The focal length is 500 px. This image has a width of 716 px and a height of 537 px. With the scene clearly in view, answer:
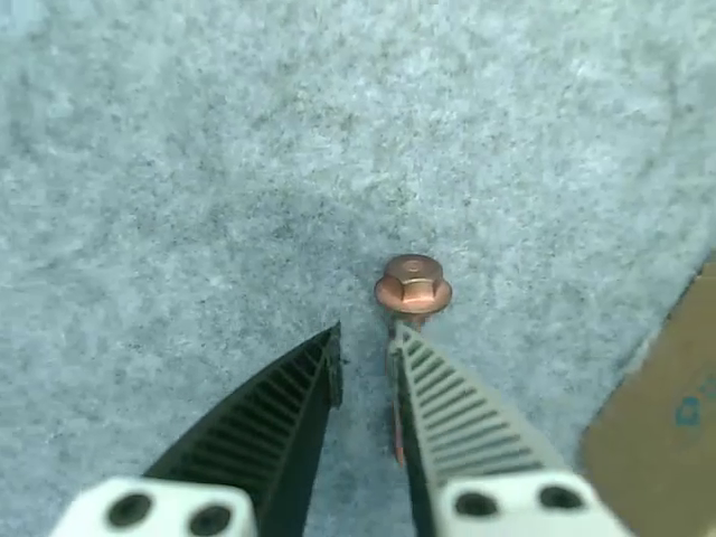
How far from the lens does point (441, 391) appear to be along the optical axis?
10.0cm

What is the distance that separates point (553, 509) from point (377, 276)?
0.08m

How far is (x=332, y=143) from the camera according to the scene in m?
0.13

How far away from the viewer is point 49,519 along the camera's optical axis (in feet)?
0.59

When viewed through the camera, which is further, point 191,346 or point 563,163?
point 191,346

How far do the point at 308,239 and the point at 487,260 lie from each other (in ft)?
0.16

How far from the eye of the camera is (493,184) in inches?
5.13

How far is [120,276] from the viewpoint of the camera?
5.62 inches

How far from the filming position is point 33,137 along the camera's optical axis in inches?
5.06

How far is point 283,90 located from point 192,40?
23 millimetres

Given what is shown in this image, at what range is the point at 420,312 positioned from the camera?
0.13 meters

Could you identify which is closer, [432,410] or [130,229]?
[432,410]

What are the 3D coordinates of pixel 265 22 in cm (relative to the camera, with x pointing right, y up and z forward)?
(-2.1, 5.7, 11.7)

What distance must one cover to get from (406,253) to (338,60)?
5.2 centimetres

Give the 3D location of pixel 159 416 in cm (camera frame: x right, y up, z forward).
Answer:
(-6.3, -4.7, 16.2)

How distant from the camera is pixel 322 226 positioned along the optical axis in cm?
13.6
